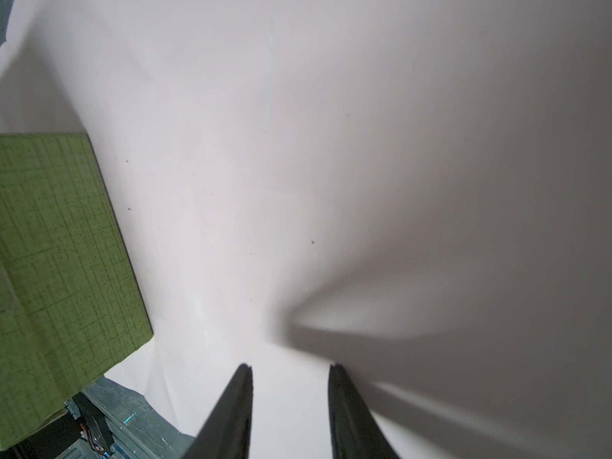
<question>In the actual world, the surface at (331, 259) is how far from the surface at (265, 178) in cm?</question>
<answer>3.2</answer>
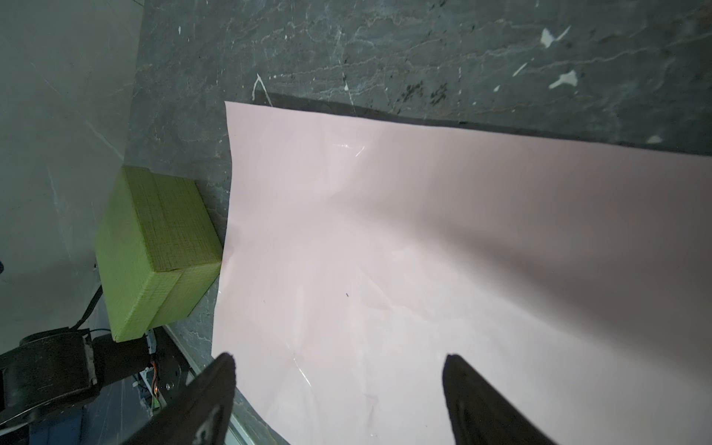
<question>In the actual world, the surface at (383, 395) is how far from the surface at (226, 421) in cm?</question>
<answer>13.3</answer>
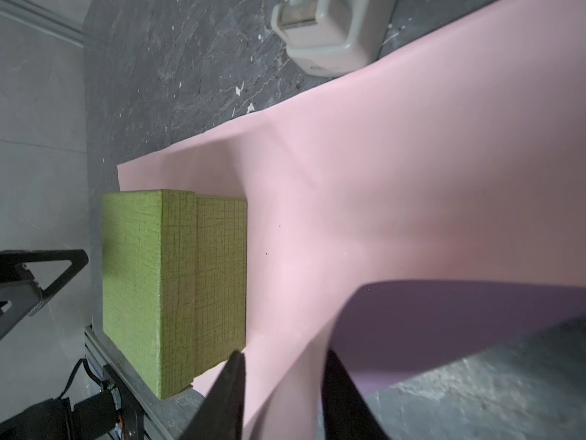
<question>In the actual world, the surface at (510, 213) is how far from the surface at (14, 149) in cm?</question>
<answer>86.9</answer>
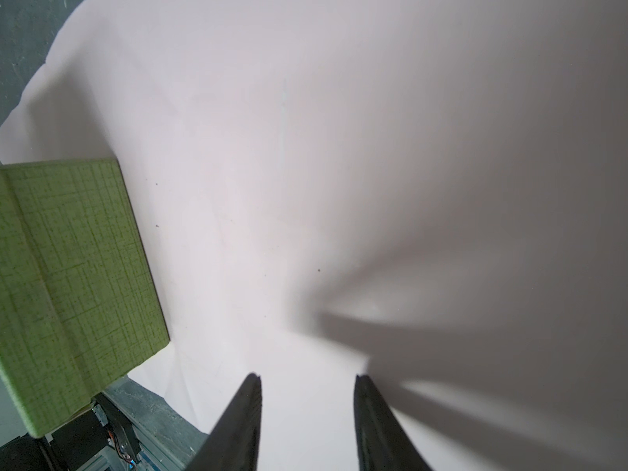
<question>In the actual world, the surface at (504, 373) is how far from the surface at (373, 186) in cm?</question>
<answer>5.6</answer>
